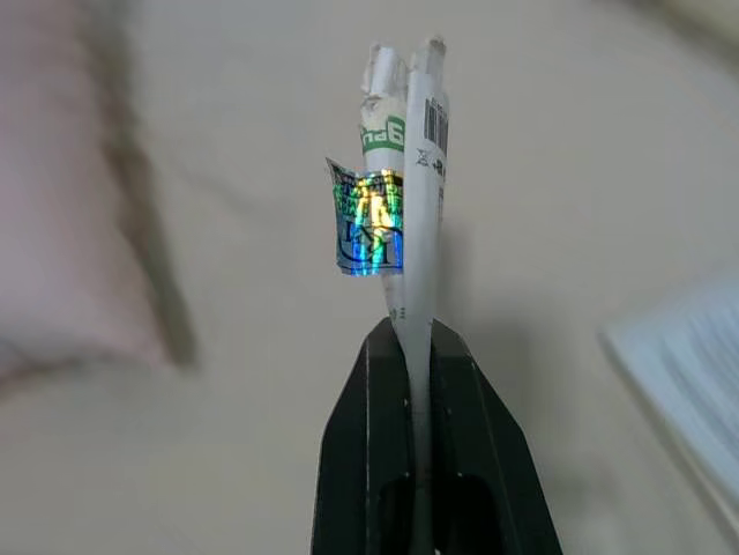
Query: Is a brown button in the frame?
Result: No
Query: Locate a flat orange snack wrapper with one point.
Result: I can't find the flat orange snack wrapper in this picture.
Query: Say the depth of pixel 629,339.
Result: 25 cm
